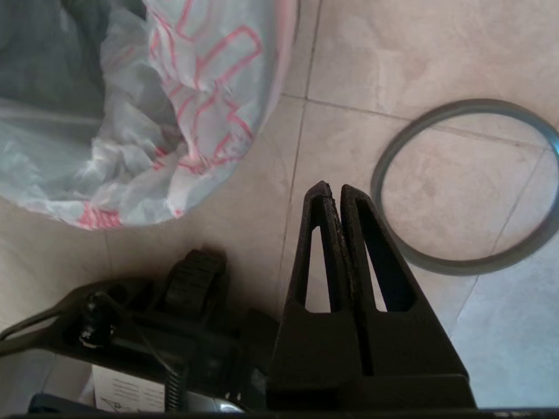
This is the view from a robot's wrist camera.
(1) Estimate the distance from the camera to the spot at (386, 170).
Solution: 48.8cm.
(2) Which is farther from the spot the photo was taken from, the spot at (280, 118) or the spot at (429, 33)?
Solution: The spot at (280, 118).
(3) Estimate the camera's range to the spot at (169, 348).
Solution: 43.8cm.
(4) How far is the spot at (276, 213) from me, looking through this camera?
Solution: 56.5cm.
